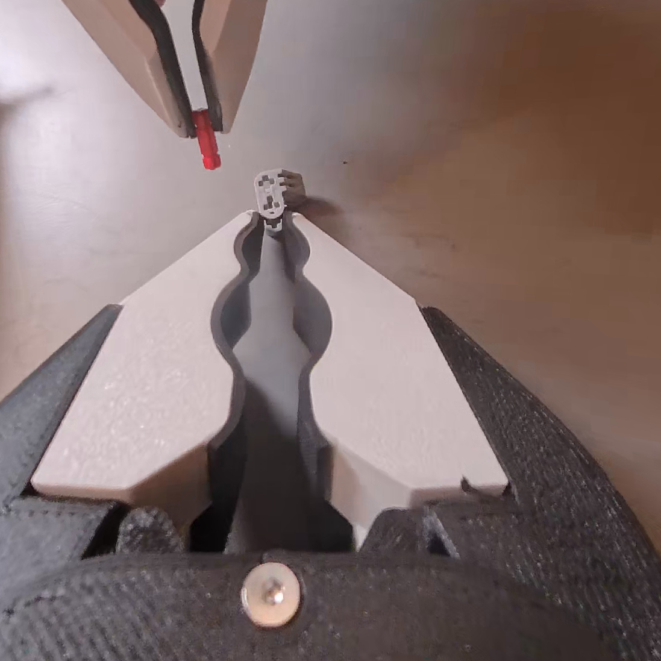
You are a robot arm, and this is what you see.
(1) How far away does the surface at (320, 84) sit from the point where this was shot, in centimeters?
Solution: 16.4 cm
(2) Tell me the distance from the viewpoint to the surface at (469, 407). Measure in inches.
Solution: 3.2 in
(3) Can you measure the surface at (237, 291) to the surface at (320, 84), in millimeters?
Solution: 104 mm
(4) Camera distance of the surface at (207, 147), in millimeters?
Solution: 115 mm
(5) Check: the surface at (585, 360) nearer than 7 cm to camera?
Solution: nope
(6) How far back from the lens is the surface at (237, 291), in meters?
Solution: 0.100 m
